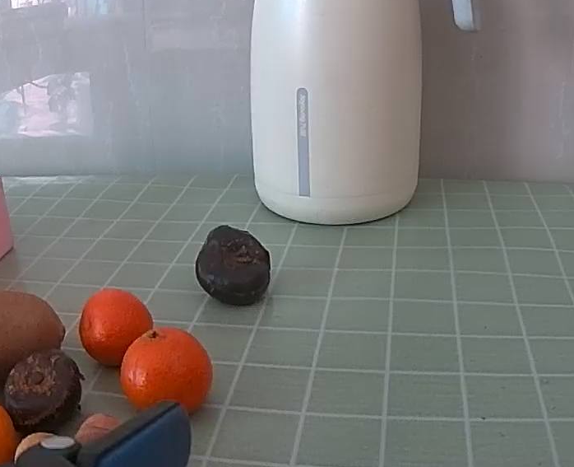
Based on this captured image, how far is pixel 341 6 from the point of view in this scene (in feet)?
1.299

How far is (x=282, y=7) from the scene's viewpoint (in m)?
0.412

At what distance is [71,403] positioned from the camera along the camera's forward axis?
0.866 feet

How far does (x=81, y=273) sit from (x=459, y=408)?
0.889 feet

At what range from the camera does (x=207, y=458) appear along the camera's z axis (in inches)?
9.89

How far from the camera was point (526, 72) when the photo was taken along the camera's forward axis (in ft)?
1.650

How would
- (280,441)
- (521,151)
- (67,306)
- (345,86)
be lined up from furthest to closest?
(521,151) → (345,86) → (67,306) → (280,441)

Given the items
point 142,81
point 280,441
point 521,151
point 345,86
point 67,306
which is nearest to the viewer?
point 280,441

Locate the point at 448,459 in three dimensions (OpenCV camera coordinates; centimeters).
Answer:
(6.5, 9.4, 23.8)

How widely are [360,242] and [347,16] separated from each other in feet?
0.515

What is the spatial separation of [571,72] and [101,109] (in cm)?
45.4

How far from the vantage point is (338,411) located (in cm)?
27.3

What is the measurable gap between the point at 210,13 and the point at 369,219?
252mm

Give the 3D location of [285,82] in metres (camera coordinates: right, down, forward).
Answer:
(-0.003, -0.105, 0.424)

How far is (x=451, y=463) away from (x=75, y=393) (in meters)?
0.170

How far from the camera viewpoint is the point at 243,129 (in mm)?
581

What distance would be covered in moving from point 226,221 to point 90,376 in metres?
0.196

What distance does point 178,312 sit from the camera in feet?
1.180

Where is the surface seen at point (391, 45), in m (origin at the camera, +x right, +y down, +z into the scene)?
(0.069, -0.131, 0.410)

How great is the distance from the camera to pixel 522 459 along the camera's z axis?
9.15 inches

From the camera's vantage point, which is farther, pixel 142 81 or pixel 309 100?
pixel 142 81

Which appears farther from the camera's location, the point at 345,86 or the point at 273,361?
the point at 345,86

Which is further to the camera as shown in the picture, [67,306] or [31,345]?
[67,306]
